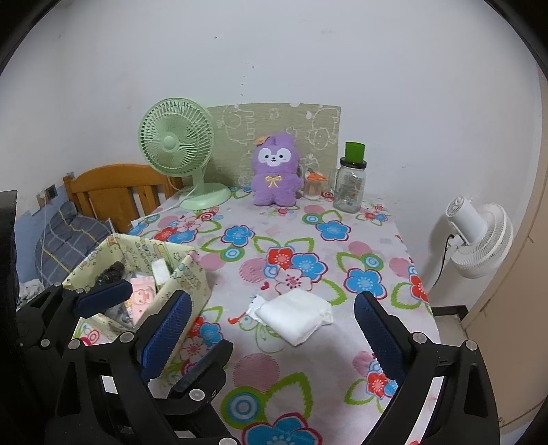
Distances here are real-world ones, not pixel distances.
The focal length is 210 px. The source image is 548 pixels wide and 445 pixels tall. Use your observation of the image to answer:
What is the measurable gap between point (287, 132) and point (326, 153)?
0.451ft

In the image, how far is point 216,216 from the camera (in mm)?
549

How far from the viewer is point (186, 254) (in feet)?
0.923

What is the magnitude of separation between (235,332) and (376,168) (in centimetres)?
62.1

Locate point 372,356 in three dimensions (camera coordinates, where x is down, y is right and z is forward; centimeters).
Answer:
(16.5, 13.5, 22.6)

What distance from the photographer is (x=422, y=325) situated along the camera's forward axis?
0.251m

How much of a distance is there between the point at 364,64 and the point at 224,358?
72.1cm

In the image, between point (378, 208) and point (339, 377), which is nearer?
point (339, 377)

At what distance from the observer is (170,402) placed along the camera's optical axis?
0.062m

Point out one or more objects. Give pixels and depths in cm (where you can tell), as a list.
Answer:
- small swab container (313, 187): 59.7 cm
- green desk fan (176, 144): 43.6 cm
- white fan (480, 233)
- white soft pack (295, 317): 23.5 cm
- box (185, 284): 25.1 cm
- purple plush (276, 171): 55.4 cm

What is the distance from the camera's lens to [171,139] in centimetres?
42.6

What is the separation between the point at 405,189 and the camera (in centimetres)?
61.5

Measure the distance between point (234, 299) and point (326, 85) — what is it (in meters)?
0.610

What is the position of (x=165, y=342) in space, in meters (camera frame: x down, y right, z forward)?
(0.048, -0.047, 0.076)

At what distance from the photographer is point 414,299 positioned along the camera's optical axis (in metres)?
0.297

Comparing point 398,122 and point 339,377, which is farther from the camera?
point 398,122

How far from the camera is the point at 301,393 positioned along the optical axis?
0.645 ft

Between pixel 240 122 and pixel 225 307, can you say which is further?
pixel 240 122
